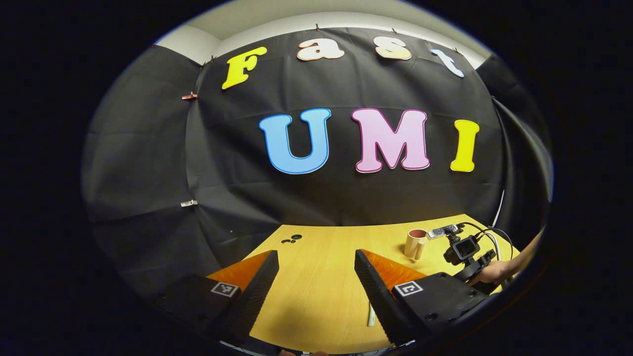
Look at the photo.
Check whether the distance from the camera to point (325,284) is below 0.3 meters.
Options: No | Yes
No
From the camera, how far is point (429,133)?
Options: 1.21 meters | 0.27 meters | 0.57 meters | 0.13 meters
0.57 meters
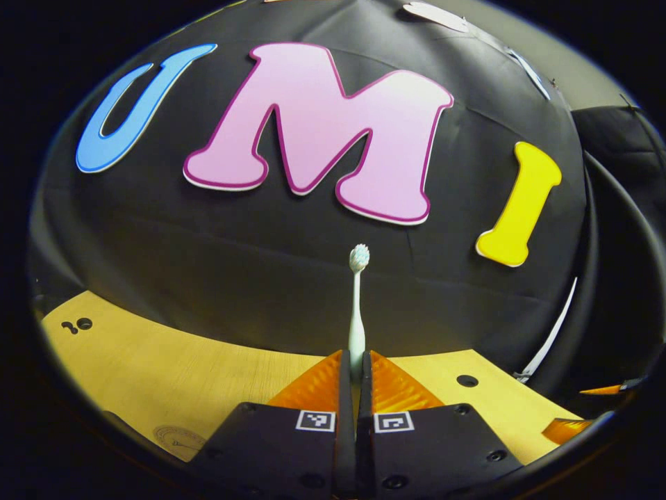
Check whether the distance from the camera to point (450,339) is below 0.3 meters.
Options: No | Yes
No
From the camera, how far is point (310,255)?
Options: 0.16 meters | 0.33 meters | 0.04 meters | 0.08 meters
0.33 meters
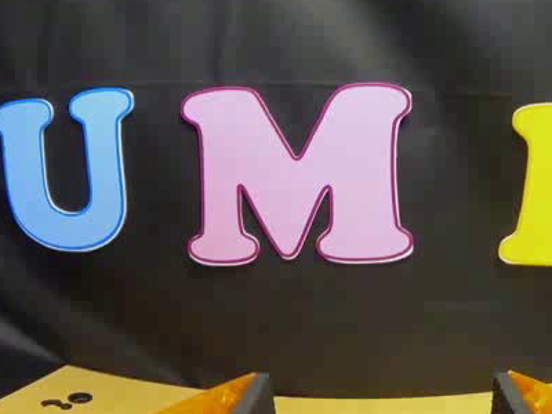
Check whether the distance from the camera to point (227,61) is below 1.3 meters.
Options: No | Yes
Yes
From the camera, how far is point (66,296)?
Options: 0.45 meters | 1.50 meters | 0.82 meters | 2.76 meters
0.82 meters
